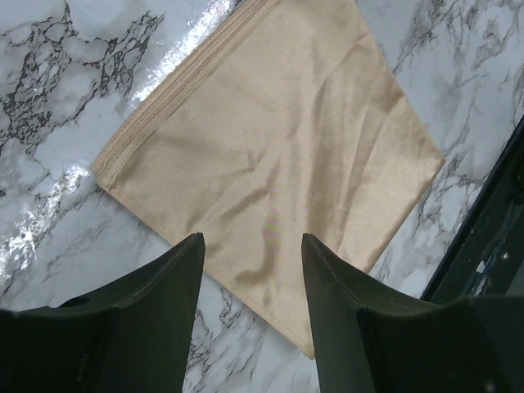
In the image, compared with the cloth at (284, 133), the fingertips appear lower.
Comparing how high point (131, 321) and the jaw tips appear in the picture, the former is lower.
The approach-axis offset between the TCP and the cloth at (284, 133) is 13.4 cm.
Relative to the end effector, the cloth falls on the right.
